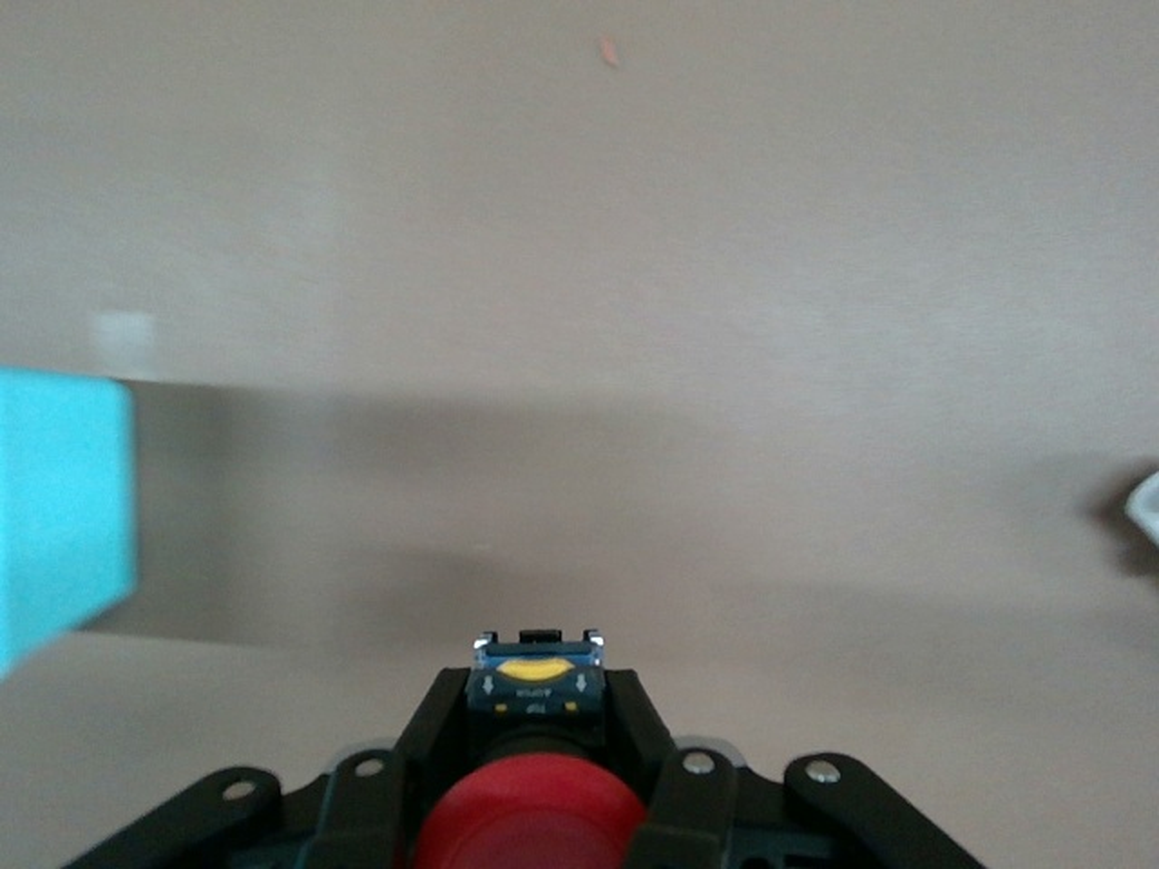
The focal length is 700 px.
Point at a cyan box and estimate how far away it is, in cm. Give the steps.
Location: (57, 516)
Opposite edges: (68, 375), (68, 630)
Size in pixels = 630 - 375 = 255 px
Physical size ≈ 9.8 cm
Depth = focal length × physical size / size in pixels = 700 × 9.8 / 255 = 26.9 cm
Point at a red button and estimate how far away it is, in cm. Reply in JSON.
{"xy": [529, 824], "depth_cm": 10.5}
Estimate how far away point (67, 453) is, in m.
0.261
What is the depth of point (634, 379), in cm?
27.6
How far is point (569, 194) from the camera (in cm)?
27.1
